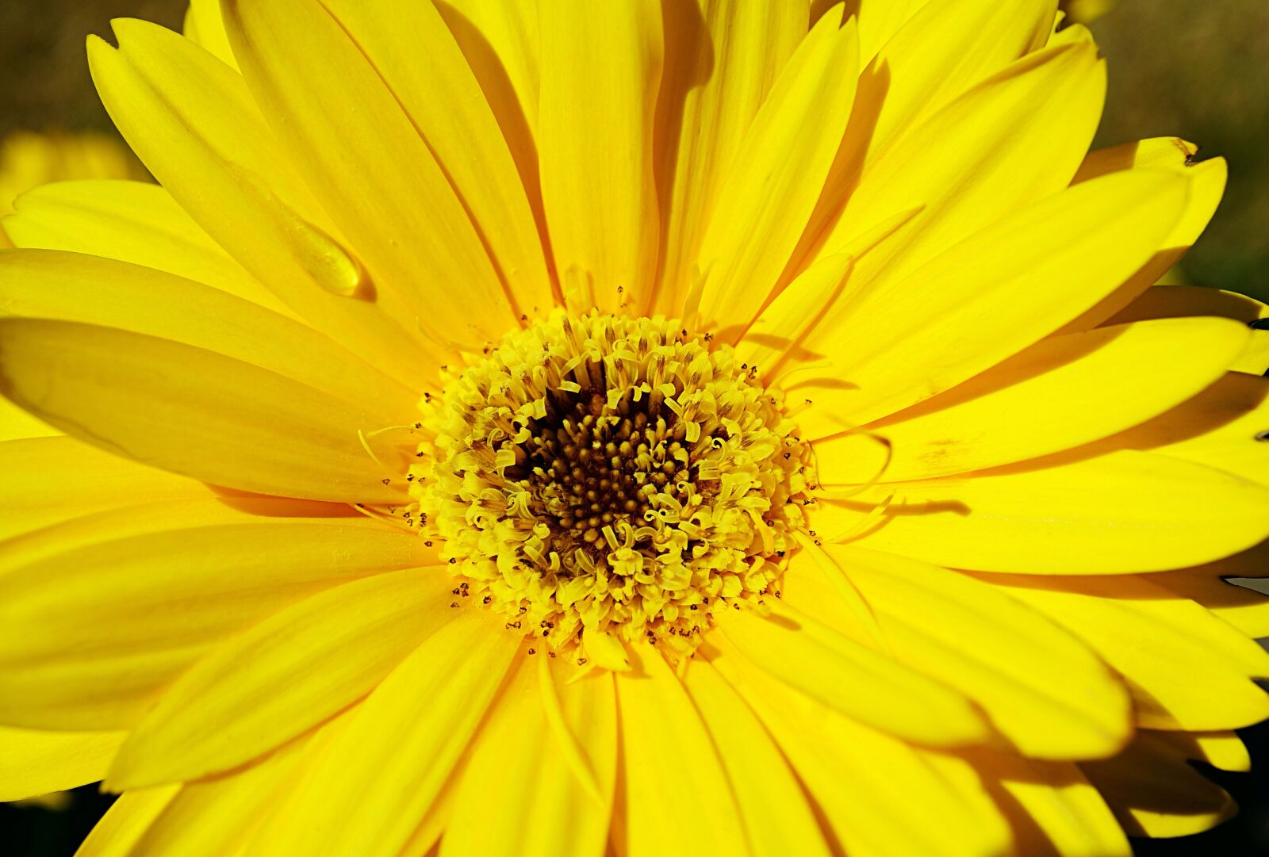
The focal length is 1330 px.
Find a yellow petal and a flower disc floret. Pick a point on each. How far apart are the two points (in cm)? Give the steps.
Yellow petal: at (1044, 402), depth ≈ 8.2 cm
Flower disc floret: at (615, 483), depth ≈ 10.0 cm
Offset in the image plane ≈ 2.7 cm
Depth offset = 10.0 − 8.2 = 1.8 cm
Total distance = √(offset in the image plane² + depth offset²) = √(2.7² + 1.8²) = 3.2 cm
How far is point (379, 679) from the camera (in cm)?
8.3
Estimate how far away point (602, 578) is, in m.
0.10
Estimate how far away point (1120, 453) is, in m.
0.08
